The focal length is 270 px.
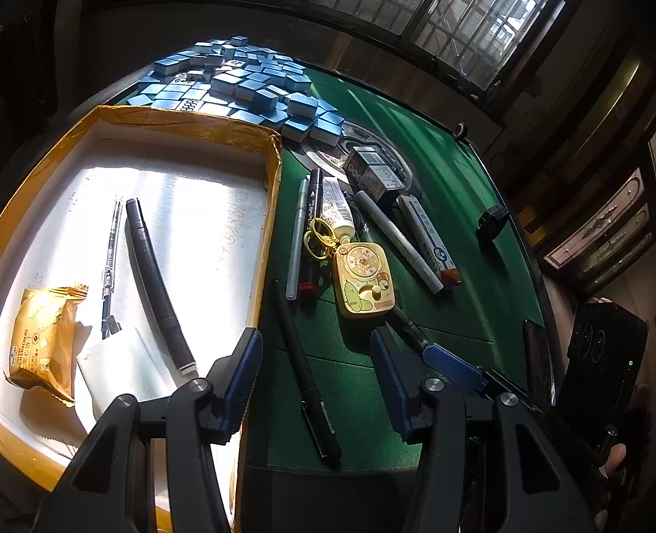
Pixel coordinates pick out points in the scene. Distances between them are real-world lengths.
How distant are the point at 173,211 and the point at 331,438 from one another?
0.21 meters

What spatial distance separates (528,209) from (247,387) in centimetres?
180.6

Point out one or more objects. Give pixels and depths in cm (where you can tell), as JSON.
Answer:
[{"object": "thick black marker", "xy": [155, 283], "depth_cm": 14.6}, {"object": "shallow cardboard box", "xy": [185, 123], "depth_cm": 21.8}, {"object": "thin pen", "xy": [110, 262], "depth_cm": 15.0}, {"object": "cracker packet", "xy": [47, 331]}, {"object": "black pen", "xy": [305, 369], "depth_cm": 17.6}]

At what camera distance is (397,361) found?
0.305 feet

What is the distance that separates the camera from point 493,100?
43.09 inches

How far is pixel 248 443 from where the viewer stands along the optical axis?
140 millimetres

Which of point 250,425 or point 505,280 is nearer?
point 250,425

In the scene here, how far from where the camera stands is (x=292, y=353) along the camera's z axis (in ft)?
0.60

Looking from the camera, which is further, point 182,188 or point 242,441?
point 182,188

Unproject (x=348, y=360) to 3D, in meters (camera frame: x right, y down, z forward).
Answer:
(0.017, 0.074, 0.200)

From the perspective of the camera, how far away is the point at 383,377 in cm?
9.6

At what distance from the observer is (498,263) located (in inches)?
15.05

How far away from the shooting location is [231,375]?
0.280ft

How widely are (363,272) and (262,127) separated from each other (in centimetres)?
17.1

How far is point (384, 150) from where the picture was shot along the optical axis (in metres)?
0.39

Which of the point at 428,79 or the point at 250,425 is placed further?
the point at 428,79

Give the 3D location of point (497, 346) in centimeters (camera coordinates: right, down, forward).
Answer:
(21.6, 10.1, 28.0)

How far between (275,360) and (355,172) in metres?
0.24
